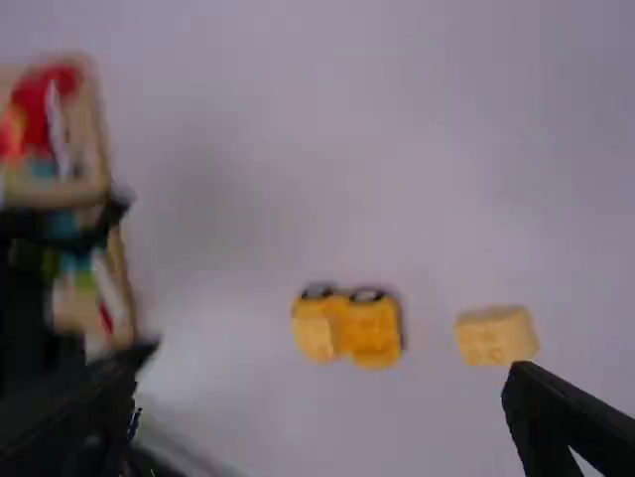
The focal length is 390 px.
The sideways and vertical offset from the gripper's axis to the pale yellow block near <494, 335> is 12 cm to the right and 10 cm down.
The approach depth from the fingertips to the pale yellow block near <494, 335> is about 14 cm.
